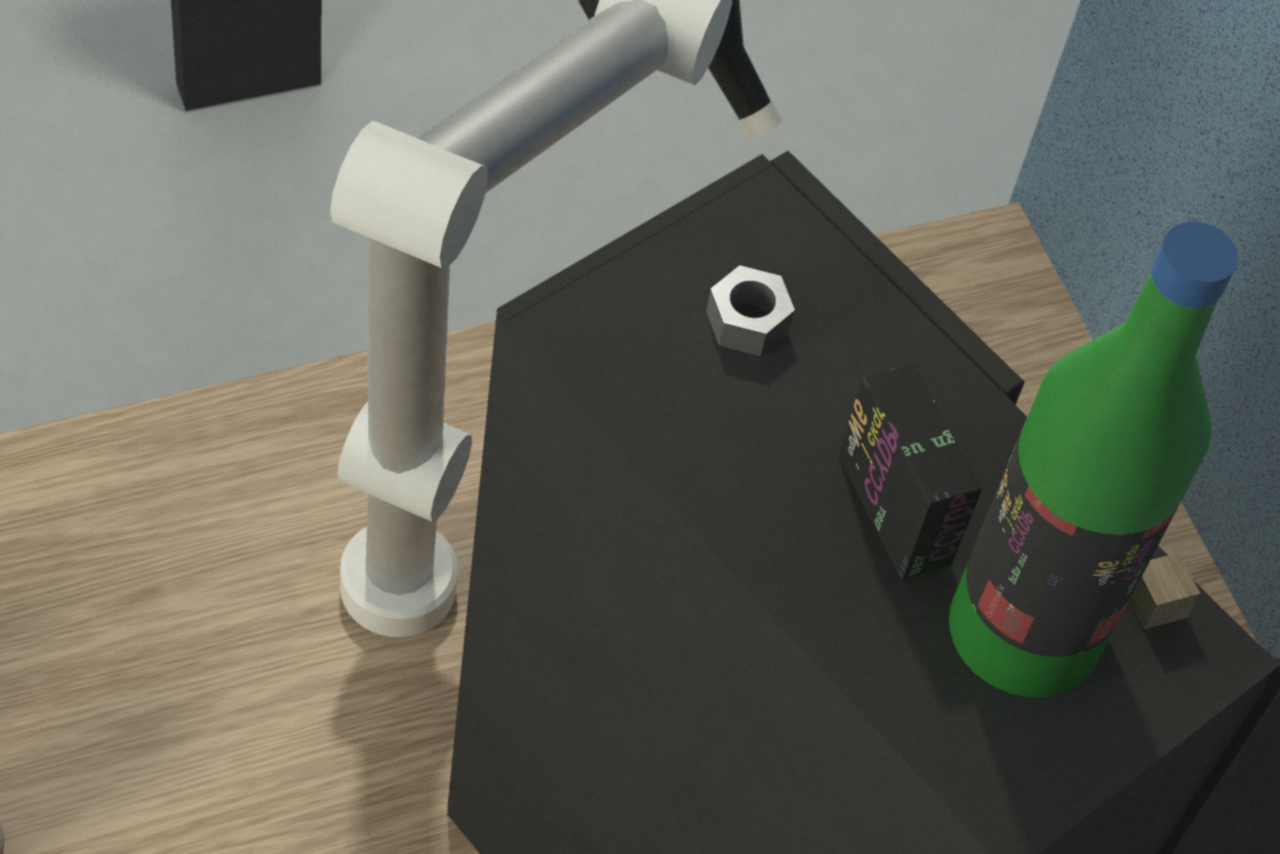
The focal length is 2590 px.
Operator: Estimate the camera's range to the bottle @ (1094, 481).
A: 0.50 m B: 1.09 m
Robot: B
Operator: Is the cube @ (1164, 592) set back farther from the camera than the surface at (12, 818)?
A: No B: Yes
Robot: A
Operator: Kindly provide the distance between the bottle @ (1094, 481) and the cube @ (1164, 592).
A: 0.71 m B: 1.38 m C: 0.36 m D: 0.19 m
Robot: D
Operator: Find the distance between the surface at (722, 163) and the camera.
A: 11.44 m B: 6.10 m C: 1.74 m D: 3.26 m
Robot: D
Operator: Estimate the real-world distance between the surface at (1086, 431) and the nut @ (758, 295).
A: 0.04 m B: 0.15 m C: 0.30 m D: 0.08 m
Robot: C
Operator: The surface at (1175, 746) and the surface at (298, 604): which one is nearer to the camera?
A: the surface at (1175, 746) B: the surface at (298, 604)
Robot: A
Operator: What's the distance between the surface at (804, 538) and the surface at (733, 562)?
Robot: 0.04 m
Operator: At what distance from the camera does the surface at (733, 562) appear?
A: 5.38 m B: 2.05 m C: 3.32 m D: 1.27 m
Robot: D
